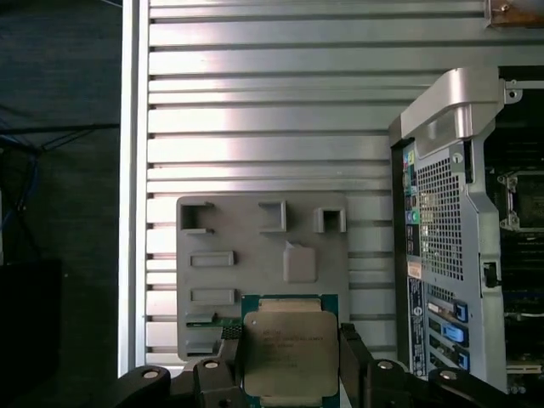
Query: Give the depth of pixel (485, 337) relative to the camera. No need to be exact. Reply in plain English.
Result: Somewhere near 26 cm.
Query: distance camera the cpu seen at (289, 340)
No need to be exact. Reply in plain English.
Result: I'd estimate 15 cm.
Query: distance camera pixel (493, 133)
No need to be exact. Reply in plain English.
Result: Close to 41 cm.
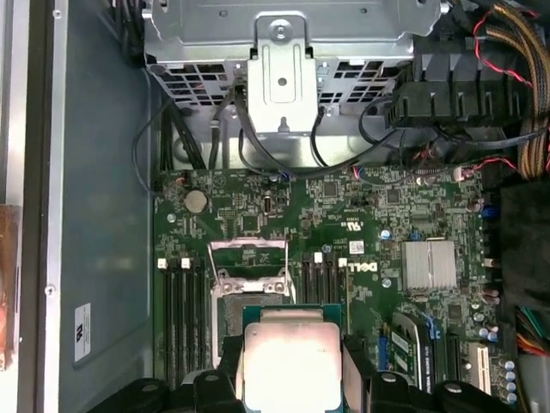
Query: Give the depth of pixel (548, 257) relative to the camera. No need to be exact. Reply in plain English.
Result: Somewhere near 24 cm.
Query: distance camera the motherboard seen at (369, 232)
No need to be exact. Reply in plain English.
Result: I'd estimate 31 cm.
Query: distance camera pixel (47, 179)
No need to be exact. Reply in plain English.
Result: Close to 16 cm.
